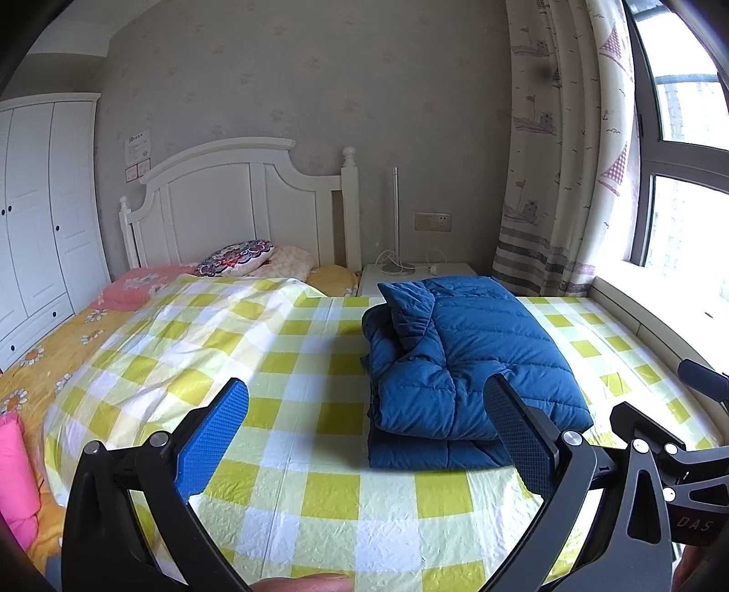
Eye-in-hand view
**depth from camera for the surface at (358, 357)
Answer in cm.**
roughly 45.2 centimetres

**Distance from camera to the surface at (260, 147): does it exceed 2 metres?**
no

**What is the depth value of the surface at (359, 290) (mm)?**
roughly 1088 millimetres

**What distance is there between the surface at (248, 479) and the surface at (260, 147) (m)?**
roughly 1.333 metres

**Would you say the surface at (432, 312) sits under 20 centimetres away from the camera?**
no

